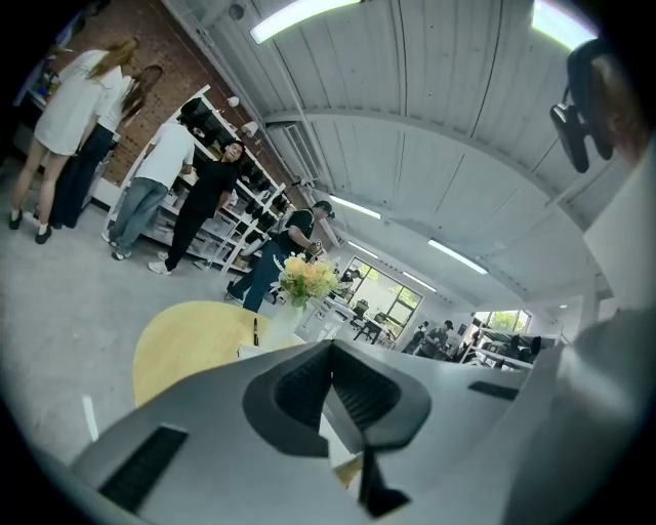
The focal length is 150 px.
<question>Tell me the distance from the camera to the slim black pen at [255, 331].</question>
<answer>The camera is 1.5 feet from the slim black pen at [255, 331].</answer>
<question>Assess if point [267, 128] is at a larger distance from the camera than point [360, 309].</question>
<answer>No.</answer>
<question>Distance of point [441, 231] from camera < 4.4 feet?</question>
<answer>No.</answer>
<question>Camera distance of point [358, 177]?</question>
<answer>Roughly 8.8 feet.</answer>
<question>Is it point [439, 295] or point [306, 185] that's closer to the camera?</question>
<answer>Point [306, 185] is in front.</answer>
<question>Depth to point [406, 339], please.</question>
<answer>Somewhere near 14.0 feet.</answer>
<question>What's the distance between point [358, 177] and the slim black pen at [255, 331]?</question>
<answer>The distance is about 9.9 feet.</answer>
